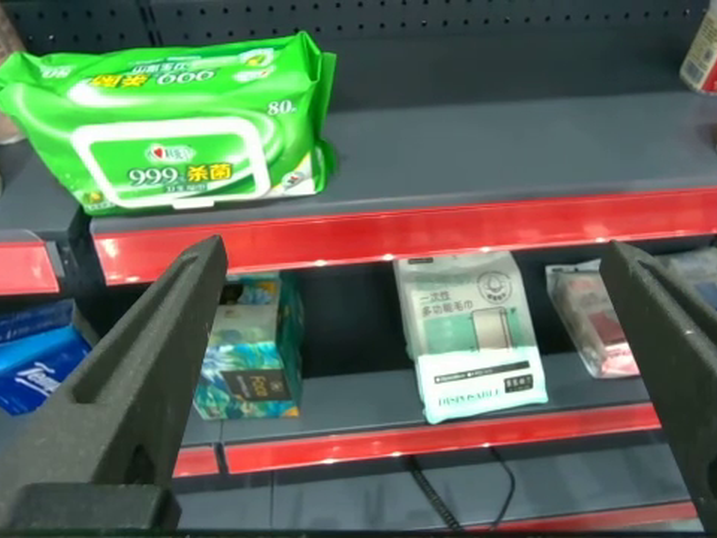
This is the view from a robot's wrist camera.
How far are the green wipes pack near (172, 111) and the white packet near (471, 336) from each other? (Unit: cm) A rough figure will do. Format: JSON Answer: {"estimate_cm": 50}
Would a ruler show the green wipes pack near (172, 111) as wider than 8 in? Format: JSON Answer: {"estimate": false}
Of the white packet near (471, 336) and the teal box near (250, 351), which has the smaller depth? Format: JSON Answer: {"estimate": "teal box"}
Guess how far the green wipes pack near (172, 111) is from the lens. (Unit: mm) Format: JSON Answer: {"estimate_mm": 301}
